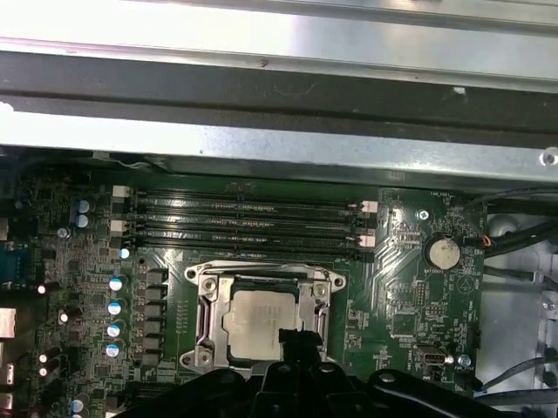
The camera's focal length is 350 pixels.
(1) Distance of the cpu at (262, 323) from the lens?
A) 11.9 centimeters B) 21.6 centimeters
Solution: B
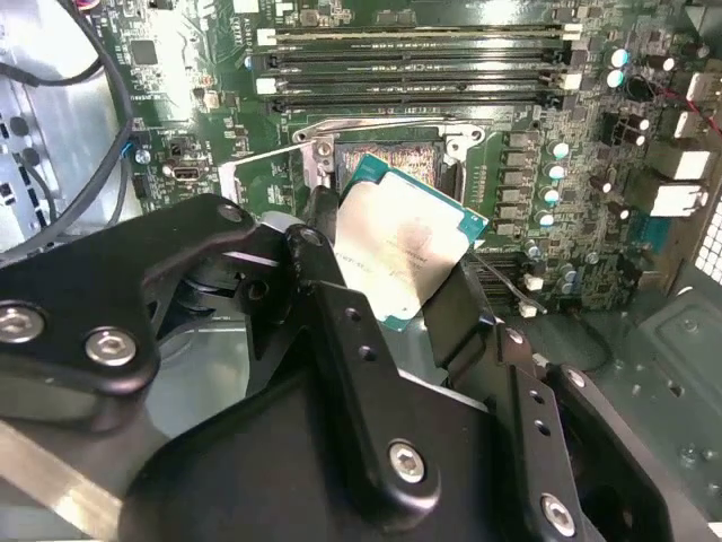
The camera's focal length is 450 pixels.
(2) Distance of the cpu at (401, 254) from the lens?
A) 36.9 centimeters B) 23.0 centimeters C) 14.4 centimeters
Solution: C
